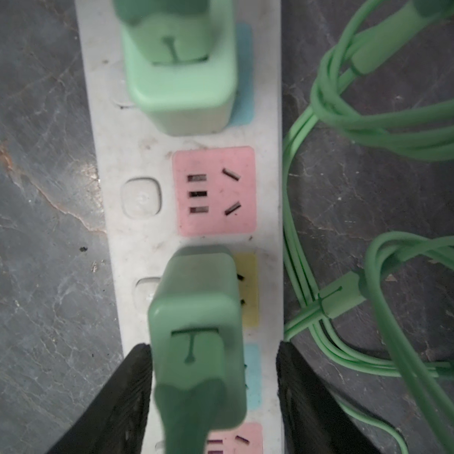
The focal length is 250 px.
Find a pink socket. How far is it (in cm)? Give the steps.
Pixel: (213, 190)
Edges: (176, 195), (255, 189)
Apparent span = sqrt((255 - 176)**2 + (195 - 189)**2) = 79 px
Actual span ~ 3.3 cm
Depth = focal length * actual span / apparent span = 250 * 3.3 / 79 = 10.4 cm
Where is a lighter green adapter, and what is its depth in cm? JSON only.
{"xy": [181, 79], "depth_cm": 5.6}
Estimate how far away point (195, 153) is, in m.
0.10
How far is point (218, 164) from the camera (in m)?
0.10
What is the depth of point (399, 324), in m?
0.15
